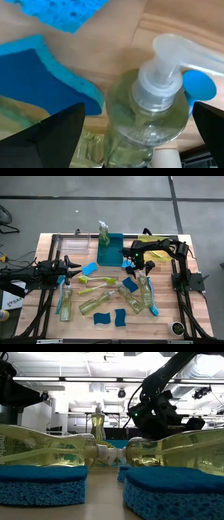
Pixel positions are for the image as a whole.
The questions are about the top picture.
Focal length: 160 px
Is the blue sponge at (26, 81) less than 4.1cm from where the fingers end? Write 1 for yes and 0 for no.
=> 0
